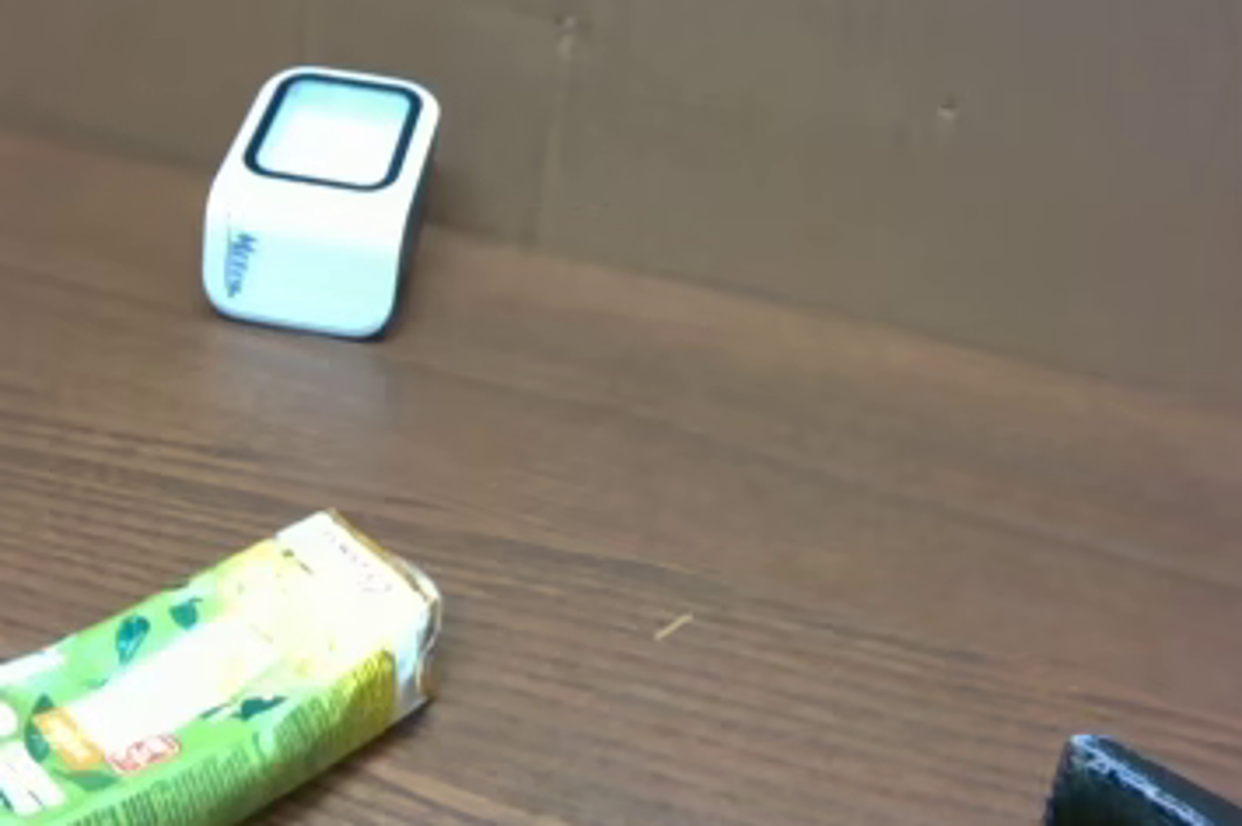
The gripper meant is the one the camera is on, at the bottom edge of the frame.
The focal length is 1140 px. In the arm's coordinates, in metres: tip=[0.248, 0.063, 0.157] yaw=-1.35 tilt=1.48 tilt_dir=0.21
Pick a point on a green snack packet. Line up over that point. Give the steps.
Green snack packet: pixel (120, 740)
Spot straight below the gripper: below the picture
Offset right in the picture ~ -0.071 m
Offset up in the picture ~ 0.125 m
Picture right, in the arm's axes = (cos(yaw), sin(yaw)) = (cos(-1.35), sin(-1.35)) = (0.219, -0.976)
Picture up, in the arm's axes = (-sin(yaw), cos(yaw)) = (0.976, 0.219)
Move = offset right * picture right + offset up * picture up = -0.071 * (0.219, -0.976) + 0.125 * (0.976, 0.219) = (0.106, 0.097) m
Target = tip + move = (0.248, 0.063) + (0.106, 0.097) = (0.354, 0.160) m
Distance to move = sqrt(0.106**2 + 0.097**2) = 0.144 m
Lined up before the move (within 0.02 m)? 0.144 >= 0.02, so no
